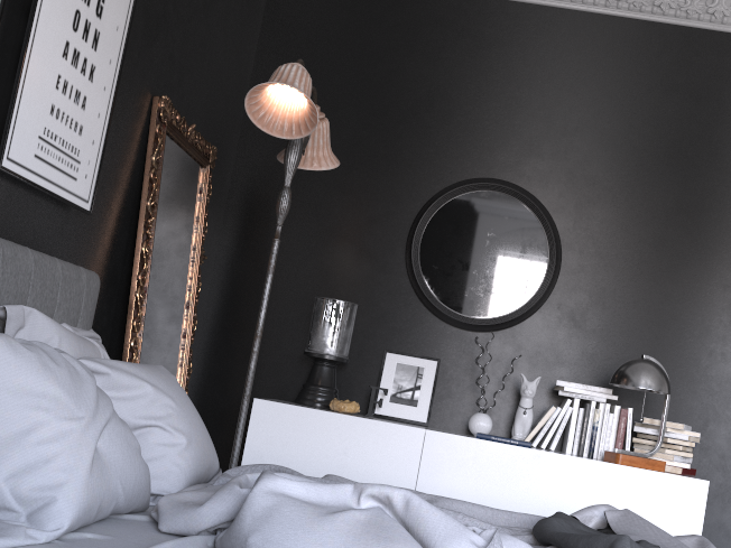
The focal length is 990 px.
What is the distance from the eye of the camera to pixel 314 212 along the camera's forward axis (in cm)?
605

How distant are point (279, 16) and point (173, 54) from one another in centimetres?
162

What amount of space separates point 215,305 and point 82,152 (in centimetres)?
232

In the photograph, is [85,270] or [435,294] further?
[435,294]

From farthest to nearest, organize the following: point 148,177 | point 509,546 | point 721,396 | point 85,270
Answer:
point 721,396 > point 148,177 > point 85,270 > point 509,546

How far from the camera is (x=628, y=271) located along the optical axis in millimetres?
5820

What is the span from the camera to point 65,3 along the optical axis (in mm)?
3477

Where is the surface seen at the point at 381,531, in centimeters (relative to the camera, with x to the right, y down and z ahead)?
(4, 58, 224)

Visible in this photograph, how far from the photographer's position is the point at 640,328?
5.77m

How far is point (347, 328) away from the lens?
5.68 m

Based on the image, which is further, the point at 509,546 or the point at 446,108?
the point at 446,108

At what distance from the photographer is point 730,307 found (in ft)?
18.8

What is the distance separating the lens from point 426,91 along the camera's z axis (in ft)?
19.9

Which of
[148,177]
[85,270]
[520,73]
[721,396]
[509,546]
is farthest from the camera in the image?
[520,73]

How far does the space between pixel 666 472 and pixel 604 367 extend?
0.77 metres

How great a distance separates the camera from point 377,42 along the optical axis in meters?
6.15

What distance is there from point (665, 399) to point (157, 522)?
3.34 meters

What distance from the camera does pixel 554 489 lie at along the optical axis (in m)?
5.06

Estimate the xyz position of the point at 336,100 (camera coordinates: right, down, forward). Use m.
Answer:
(-0.17, -1.06, 6.13)

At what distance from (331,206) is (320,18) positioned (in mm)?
1185

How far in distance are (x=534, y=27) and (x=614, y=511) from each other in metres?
3.51

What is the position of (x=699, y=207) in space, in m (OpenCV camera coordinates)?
(1.97, -0.39, 5.83)
